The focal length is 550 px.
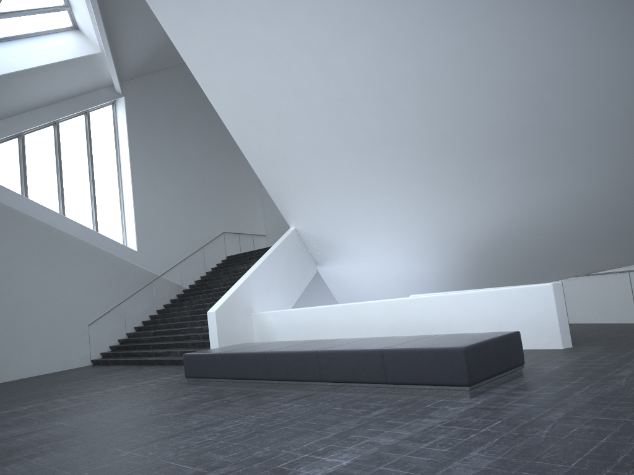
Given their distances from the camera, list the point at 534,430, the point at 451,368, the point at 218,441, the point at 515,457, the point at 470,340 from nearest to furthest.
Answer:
the point at 515,457 → the point at 534,430 → the point at 218,441 → the point at 451,368 → the point at 470,340

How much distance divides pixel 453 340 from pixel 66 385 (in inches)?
366

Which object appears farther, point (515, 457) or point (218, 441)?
point (218, 441)

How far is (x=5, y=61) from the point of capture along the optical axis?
1470 cm

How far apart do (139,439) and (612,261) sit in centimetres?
1017

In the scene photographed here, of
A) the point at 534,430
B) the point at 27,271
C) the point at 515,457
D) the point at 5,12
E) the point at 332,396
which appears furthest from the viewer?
the point at 27,271

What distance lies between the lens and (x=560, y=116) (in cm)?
934

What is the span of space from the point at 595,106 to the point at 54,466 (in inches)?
353

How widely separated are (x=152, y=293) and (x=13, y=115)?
24.7ft

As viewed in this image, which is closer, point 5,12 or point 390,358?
point 390,358

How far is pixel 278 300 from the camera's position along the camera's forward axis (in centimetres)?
1641

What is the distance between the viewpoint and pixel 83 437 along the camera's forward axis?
6.45 m

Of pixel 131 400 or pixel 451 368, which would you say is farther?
pixel 131 400

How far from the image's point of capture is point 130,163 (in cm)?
2032

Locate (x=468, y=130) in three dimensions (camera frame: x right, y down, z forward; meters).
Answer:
(2.95, -2.08, 10.71)

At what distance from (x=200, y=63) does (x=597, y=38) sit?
8.94 m

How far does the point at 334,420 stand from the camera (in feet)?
19.1

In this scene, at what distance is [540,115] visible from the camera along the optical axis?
9.54m

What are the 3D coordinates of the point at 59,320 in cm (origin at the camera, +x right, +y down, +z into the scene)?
(-786, 254, 1677)

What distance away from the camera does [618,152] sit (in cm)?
933

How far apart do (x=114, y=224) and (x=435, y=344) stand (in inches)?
632

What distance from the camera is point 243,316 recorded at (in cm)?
1421

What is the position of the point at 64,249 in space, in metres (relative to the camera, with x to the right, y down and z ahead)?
(-7.94, 0.38, 17.29)
